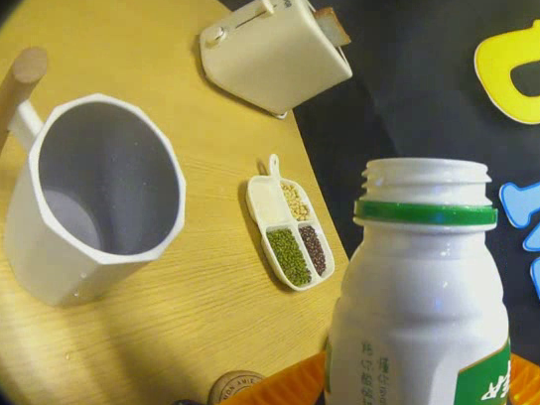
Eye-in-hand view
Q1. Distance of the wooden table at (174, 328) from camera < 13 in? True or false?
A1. true

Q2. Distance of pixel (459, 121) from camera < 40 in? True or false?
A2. true

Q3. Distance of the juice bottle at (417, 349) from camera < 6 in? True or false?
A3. true

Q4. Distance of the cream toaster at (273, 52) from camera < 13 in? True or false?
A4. false

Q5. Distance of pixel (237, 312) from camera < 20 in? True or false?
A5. true

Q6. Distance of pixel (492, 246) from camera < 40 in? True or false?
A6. true

